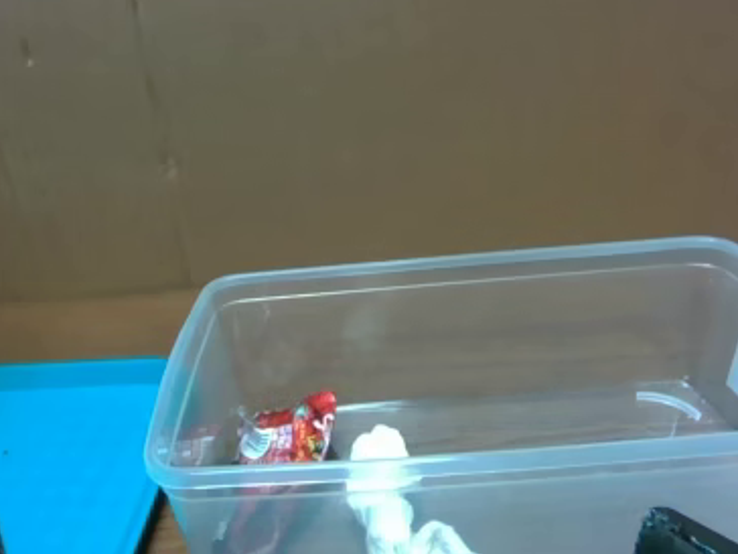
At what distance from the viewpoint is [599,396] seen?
1.444ft

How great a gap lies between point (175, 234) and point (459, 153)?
27.4cm

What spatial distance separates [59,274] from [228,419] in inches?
13.45

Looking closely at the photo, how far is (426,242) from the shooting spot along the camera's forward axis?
2.082 feet

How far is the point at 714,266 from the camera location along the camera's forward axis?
410mm

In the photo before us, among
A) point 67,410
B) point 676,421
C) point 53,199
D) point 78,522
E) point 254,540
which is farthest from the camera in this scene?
point 53,199

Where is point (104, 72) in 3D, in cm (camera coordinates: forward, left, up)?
(55.1, 22.7, 17.5)

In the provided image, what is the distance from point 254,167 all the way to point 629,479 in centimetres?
43.2

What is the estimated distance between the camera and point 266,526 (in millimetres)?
262

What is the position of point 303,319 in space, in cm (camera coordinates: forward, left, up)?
(41.3, 4.2, -2.7)

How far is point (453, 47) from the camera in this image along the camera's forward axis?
0.562 m

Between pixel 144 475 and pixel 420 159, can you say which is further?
pixel 420 159

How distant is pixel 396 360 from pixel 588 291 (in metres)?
0.127

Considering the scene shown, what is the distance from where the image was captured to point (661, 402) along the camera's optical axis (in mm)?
433

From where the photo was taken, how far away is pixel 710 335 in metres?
0.422

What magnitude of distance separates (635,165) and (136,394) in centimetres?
47.2

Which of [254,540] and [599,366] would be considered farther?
[599,366]

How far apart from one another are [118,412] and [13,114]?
0.300m

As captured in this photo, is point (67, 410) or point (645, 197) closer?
point (67, 410)

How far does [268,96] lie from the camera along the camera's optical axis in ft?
1.866

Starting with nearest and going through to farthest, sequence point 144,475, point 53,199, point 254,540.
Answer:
point 254,540 → point 144,475 → point 53,199

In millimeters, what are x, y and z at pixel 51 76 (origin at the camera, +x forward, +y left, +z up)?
(549, 273, 173)

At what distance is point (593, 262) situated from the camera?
0.416 meters
